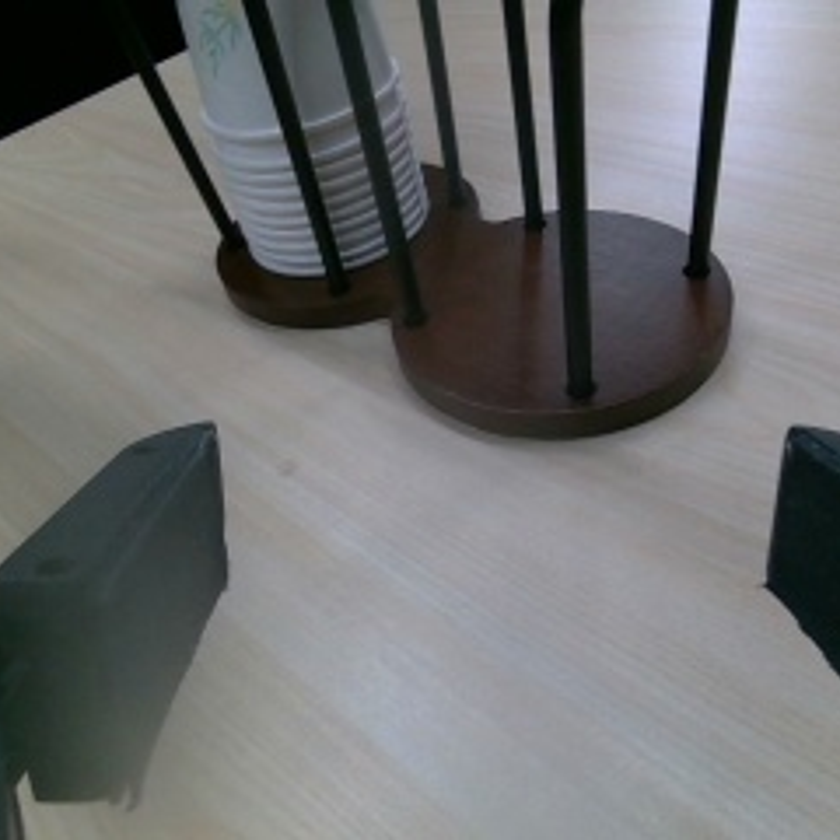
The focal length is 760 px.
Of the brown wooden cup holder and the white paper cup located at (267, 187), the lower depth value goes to the brown wooden cup holder.
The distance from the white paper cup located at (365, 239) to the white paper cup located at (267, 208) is 3.5 cm.
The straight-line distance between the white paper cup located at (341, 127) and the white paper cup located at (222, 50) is 4.2 cm.
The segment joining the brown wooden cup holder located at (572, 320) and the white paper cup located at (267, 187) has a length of 12.1 cm.
